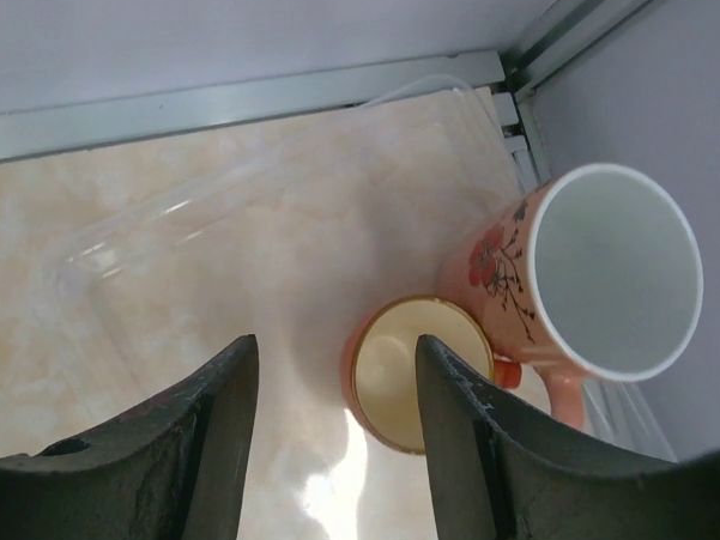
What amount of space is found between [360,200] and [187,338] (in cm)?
11.3

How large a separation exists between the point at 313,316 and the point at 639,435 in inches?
7.96

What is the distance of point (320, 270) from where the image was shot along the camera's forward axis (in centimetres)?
26.7

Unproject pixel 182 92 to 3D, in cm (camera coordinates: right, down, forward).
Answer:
(-9.1, -9.1, 26.4)

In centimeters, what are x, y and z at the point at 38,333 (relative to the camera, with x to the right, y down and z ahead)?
(-14.1, 2.8, 22.3)

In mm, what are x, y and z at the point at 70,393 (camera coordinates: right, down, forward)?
(-127, 54, 224)

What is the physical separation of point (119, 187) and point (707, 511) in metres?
0.26

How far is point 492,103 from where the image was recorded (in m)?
0.32

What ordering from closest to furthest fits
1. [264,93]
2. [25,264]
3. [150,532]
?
[150,532] → [25,264] → [264,93]

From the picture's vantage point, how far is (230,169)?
26.0 cm

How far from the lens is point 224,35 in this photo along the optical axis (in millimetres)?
235

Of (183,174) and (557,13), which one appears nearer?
(183,174)

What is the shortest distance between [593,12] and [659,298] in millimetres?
173

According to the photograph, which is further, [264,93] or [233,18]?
[264,93]

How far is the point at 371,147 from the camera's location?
0.28 metres

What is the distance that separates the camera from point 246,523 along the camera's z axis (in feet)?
0.78

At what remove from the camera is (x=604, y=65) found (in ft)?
1.01

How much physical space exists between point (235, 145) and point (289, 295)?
8.1 cm

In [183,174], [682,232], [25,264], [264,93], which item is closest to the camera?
[682,232]

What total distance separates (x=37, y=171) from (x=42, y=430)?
4.54 inches

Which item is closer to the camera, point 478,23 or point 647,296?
point 647,296

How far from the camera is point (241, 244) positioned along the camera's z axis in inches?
10.09

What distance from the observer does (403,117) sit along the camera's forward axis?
0.964 feet
